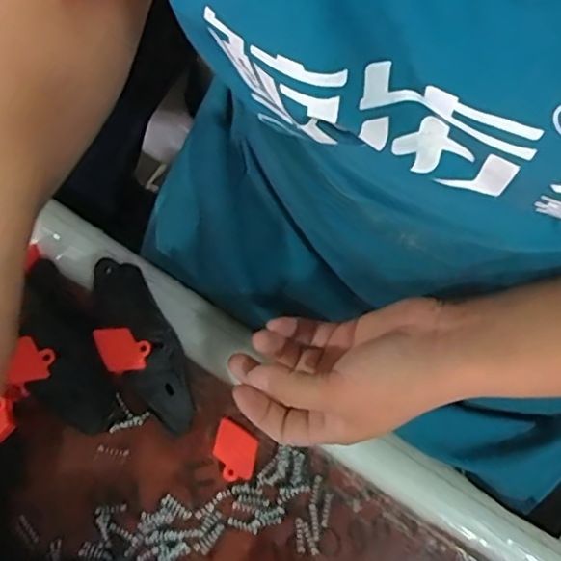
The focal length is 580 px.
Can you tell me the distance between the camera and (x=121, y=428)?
1.389 feet

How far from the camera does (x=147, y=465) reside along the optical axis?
1.367 feet

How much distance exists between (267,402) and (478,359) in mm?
125

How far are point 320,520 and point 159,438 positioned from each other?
12.8 cm

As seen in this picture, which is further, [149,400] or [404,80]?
[149,400]

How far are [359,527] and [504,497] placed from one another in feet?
0.343

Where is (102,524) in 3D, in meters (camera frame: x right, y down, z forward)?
(-0.124, 0.170, 0.407)

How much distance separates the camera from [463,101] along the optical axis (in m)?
0.200

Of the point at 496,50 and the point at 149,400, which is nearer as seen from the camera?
the point at 496,50

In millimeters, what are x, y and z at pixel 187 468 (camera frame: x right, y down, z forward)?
(-66, 135, 417)

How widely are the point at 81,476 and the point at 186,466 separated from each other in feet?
0.251

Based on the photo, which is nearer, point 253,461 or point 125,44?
point 125,44

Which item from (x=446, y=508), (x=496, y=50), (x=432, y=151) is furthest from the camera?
(x=446, y=508)

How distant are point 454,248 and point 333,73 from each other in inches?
6.12

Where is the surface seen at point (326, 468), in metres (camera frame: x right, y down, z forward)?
(0.033, 0.135, 0.418)

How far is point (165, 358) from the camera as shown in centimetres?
40.3

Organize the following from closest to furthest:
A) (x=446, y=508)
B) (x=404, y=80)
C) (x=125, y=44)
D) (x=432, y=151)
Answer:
(x=404, y=80) < (x=432, y=151) < (x=125, y=44) < (x=446, y=508)

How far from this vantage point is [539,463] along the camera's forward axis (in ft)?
1.302

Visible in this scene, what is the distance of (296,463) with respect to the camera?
41.2 centimetres

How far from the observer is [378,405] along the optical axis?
0.973 feet

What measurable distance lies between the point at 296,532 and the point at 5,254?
0.266m

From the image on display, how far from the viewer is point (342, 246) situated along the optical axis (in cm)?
36.2

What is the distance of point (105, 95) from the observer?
1.158 ft
